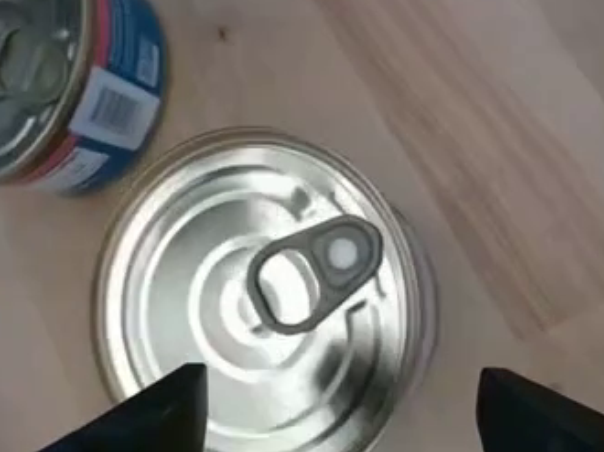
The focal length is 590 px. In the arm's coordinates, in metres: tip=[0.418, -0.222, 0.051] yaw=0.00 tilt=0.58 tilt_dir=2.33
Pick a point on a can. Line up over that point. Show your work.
Can: at (26, 48)
Going straight down, the gripper lands at: (370, 385)
Gap right in the image ≈ -0.098 m
Gap up in the image ≈ 0.093 m
Image right, in the arm's axes = (cos(yaw), sin(yaw)) = (cos(0.00), sin(0.00)) = (1.000, 0.000)
Image up, in the arm's axes = (-sin(yaw), cos(yaw)) = (0.000, 1.000)
Move = gap right × image right + gap up × image up = -0.098 × (1.000, 0.000) + 0.093 × (0.000, 1.000) = (-0.098, 0.093) m
New position = tip + move = (0.418, -0.222) + (-0.098, 0.093) = (0.320, -0.129) m
Length of the move = √((-0.098)² + 0.093²) = 0.135 m
Lined up before the move (within 0.02 m)? 0.135 ≥ 0.02, so no
